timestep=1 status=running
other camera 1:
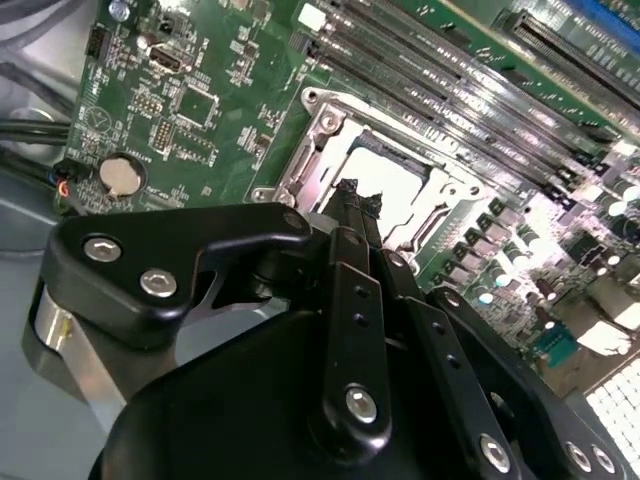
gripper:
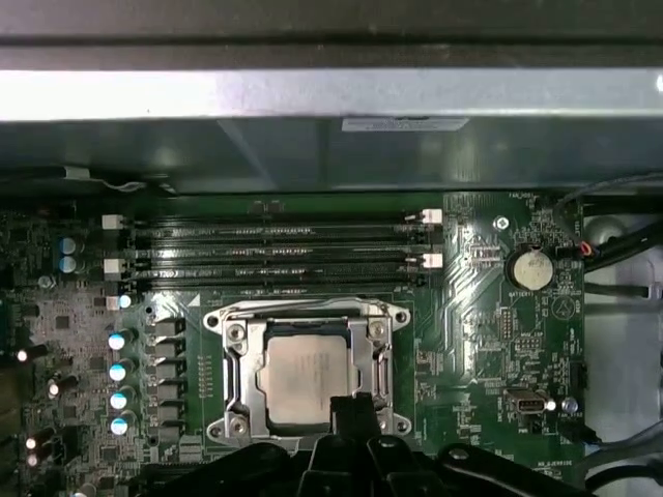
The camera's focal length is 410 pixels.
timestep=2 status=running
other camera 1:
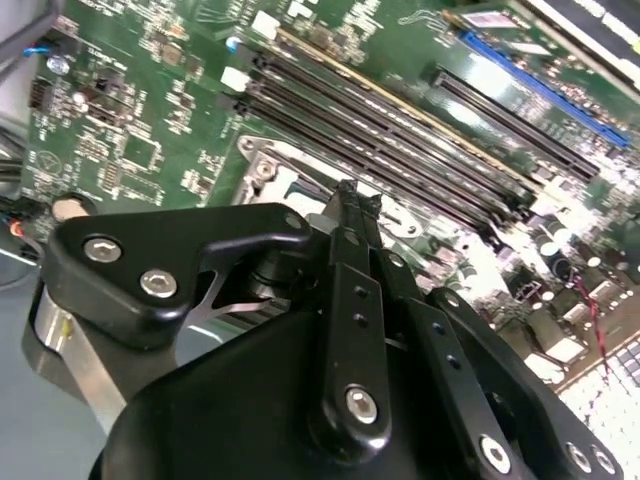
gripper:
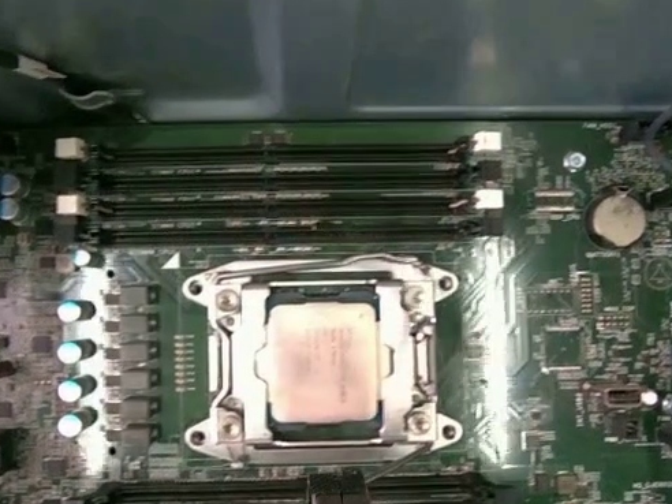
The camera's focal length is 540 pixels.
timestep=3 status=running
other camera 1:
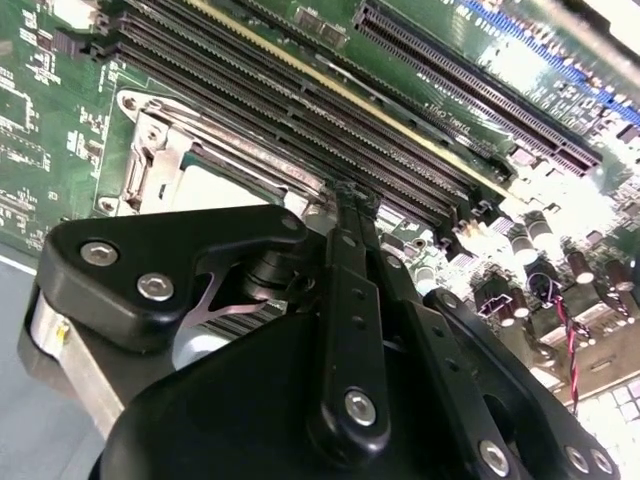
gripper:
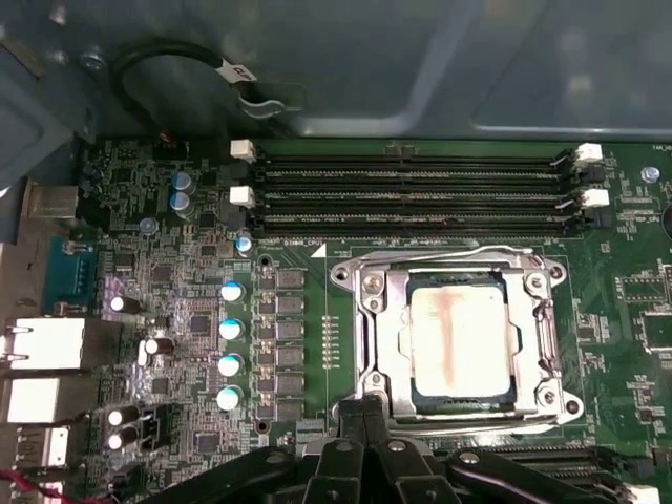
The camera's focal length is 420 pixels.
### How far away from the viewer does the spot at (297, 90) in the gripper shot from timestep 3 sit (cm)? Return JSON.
{"estimate_cm": 16.2}

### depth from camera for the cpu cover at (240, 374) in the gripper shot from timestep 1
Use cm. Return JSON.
{"estimate_cm": 20.0}

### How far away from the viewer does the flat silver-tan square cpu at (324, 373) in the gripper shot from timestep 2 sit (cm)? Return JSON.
{"estimate_cm": 19.3}

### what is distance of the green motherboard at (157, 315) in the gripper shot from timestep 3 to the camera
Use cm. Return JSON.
{"estimate_cm": 16.9}

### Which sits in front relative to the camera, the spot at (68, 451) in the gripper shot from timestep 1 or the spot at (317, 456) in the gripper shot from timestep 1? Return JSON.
{"estimate": "spot at (317, 456) in the gripper shot from timestep 1"}

